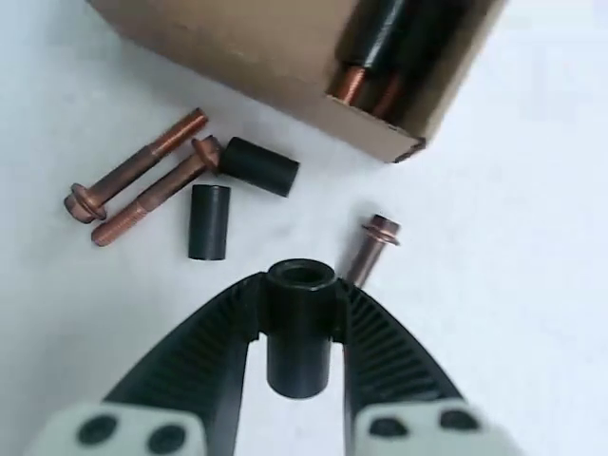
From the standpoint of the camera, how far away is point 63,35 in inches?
7.64

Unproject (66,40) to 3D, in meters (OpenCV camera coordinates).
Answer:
(-0.111, -0.085, 0.194)

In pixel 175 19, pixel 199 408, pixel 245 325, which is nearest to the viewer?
pixel 199 408

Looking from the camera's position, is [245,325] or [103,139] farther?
[103,139]

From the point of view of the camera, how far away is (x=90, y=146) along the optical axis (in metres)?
0.197

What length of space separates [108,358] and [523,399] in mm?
199

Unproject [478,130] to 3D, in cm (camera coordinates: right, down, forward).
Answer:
(7.7, -4.5, 19.9)

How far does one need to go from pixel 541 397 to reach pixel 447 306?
0.210ft

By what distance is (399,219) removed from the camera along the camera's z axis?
0.659ft

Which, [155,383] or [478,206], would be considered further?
[478,206]

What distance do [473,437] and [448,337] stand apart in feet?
0.458

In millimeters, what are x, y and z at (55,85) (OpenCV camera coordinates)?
(-117, -65, 195)

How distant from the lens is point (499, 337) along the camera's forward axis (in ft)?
0.672

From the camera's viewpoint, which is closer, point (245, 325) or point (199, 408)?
point (199, 408)

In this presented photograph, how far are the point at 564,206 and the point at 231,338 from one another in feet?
0.570

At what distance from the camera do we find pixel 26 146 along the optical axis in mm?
197

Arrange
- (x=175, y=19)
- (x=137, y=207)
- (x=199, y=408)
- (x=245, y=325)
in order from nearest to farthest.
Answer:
(x=199, y=408)
(x=245, y=325)
(x=175, y=19)
(x=137, y=207)

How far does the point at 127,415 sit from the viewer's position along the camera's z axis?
75mm

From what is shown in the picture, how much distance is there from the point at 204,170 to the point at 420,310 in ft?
0.394

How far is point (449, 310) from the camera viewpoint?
0.668ft

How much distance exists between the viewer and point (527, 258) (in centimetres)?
20.3

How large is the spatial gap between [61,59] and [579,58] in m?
0.237

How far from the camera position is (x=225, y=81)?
19.2 cm
